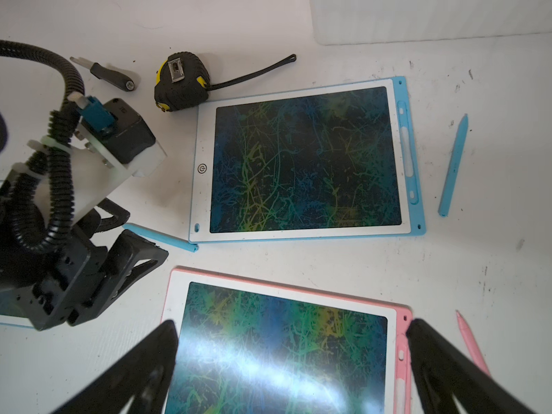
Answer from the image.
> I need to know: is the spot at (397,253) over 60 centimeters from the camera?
no
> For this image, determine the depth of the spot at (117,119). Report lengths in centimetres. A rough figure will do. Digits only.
18
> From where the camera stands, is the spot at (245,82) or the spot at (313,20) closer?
spot at (313,20)
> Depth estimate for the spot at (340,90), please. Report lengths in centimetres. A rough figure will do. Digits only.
30
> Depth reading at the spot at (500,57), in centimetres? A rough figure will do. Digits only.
27
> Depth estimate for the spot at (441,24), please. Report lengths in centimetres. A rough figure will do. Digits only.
26
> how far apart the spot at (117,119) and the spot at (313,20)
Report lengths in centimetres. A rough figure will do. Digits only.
25
